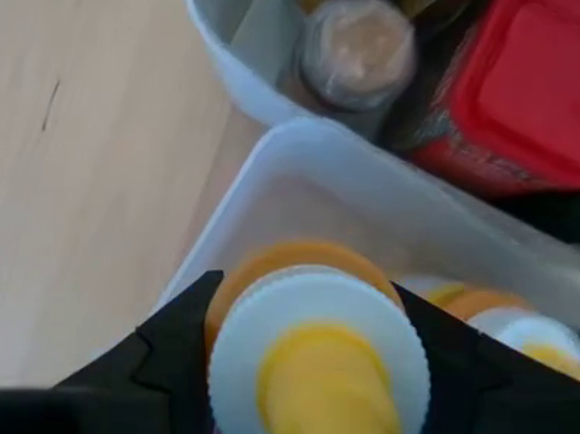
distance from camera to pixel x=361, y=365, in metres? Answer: I'd say 0.063 metres.
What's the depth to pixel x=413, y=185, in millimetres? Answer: 152 millimetres.
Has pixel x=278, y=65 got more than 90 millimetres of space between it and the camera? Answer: yes
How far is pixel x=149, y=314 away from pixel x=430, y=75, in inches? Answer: About 5.7 inches apart.
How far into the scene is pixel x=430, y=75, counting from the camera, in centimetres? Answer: Looks like 16.4 centimetres.
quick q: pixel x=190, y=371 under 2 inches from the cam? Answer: no
